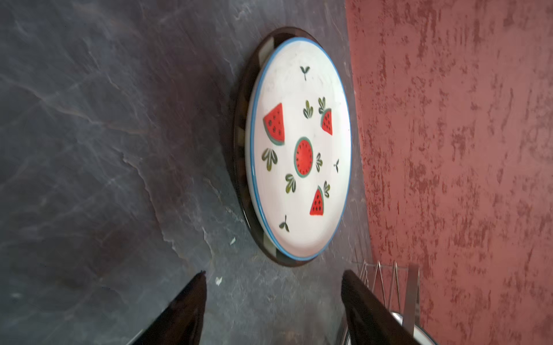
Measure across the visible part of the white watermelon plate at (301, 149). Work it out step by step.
Actual size ≈ 18.9 cm
Edges: (295, 259), (300, 38)
Size in pixels = √((300 - 295)² + (259 - 38)²) = 221 px
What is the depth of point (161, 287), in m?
0.119
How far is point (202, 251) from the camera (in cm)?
14.1
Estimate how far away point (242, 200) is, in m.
0.135
